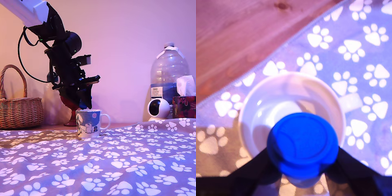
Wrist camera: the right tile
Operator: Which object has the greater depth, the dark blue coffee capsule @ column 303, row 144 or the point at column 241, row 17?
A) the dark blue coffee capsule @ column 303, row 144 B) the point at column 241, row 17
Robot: B
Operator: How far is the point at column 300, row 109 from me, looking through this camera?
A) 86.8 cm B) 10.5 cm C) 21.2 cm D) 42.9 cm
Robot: C
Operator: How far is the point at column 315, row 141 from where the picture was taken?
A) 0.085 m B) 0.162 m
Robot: A
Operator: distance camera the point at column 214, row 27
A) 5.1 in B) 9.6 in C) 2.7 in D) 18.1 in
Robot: B
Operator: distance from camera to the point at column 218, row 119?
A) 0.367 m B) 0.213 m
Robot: B
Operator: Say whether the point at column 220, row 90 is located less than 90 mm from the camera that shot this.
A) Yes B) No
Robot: B
